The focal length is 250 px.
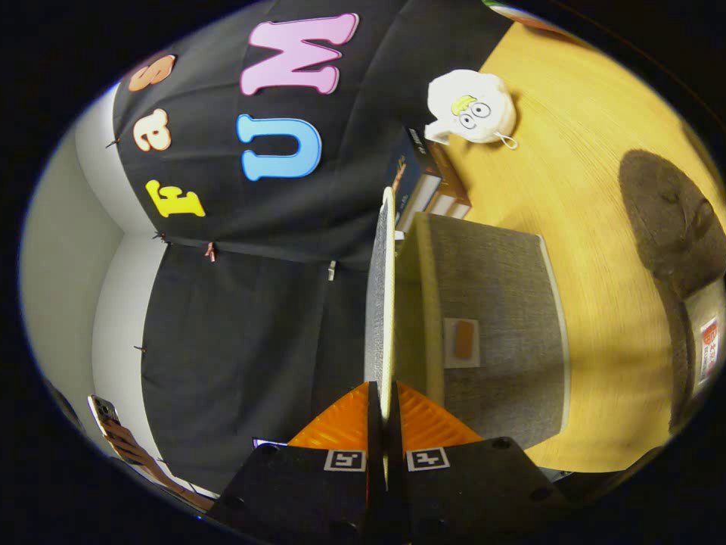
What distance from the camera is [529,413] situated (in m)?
0.145

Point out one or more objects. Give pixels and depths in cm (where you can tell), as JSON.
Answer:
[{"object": "dark brown fuzzy shoe", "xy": [672, 219]}, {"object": "grey fabric storage box", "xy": [498, 325], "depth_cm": 17.7}, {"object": "wooden table", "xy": [588, 189]}, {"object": "white plush toy", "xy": [472, 106], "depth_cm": 26.3}]

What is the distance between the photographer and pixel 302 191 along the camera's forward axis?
88.2 centimetres

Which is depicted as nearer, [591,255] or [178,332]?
[591,255]

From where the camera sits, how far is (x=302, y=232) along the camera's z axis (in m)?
1.093

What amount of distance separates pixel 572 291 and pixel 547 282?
0.036 m

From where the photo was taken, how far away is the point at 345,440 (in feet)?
0.247

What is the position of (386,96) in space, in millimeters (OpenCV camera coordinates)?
(51, -565, 521)

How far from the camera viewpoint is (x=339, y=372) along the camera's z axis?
0.991m

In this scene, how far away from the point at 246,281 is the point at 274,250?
226mm

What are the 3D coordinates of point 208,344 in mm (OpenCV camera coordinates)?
(-744, 375, 970)

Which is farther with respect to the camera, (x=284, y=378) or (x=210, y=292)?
(x=210, y=292)

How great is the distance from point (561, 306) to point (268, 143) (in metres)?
0.897

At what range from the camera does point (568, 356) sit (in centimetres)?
17.6

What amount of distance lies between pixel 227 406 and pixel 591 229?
1.331 metres

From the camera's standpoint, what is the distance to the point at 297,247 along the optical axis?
3.864 ft

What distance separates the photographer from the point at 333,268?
1.197m

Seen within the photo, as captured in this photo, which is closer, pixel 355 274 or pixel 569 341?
pixel 569 341
